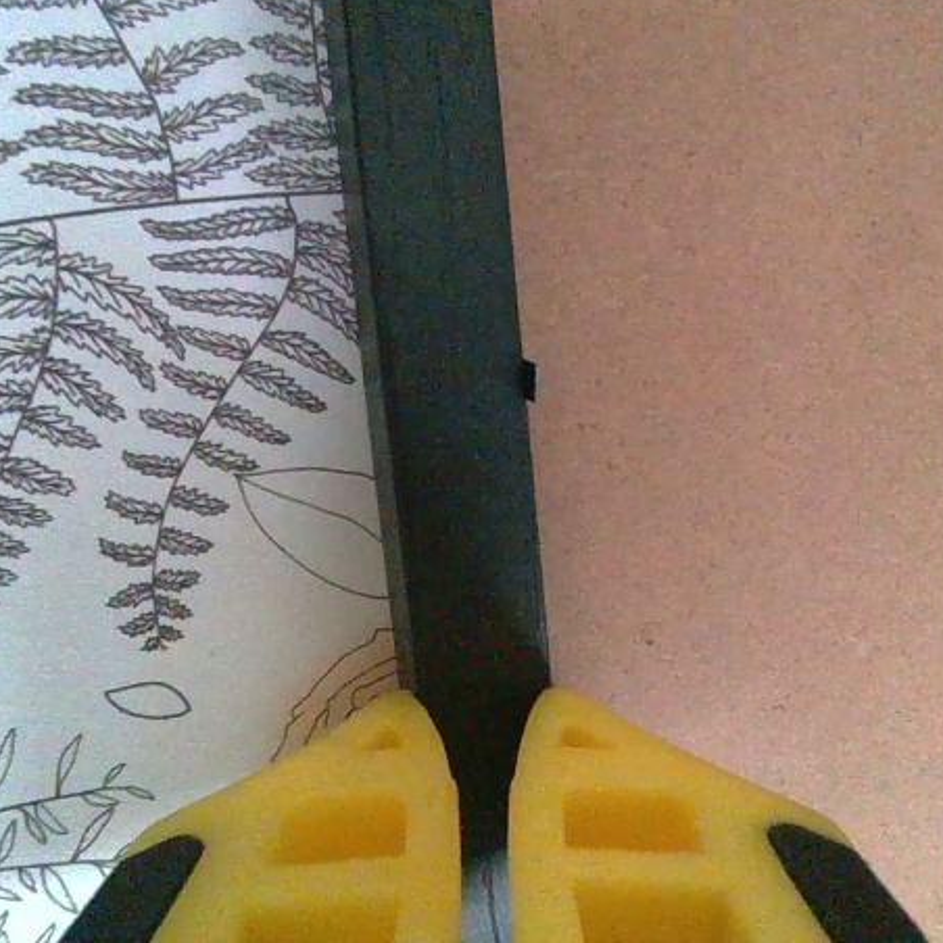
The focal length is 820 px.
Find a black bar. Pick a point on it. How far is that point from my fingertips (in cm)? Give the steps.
Where the fingertips would meet: pixel (483, 740), depth ≈ 9.4 cm
Black bar: pixel (407, 5), depth ≈ 8.5 cm
Ahead = object depth - fingertip depth = 8.5 - 9.4 = -0.9 cm
Right of the fingertips ≈ -0.8 cm
Down from the fingertips ≈ -8.0 cm
Distance = √(ahead² + right² + down²) = √((-0.9)² + (-0.8)² + (-8.0)²) = 8.1 cm
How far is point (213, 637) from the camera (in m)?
0.096
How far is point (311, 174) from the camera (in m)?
0.093
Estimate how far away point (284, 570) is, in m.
0.097
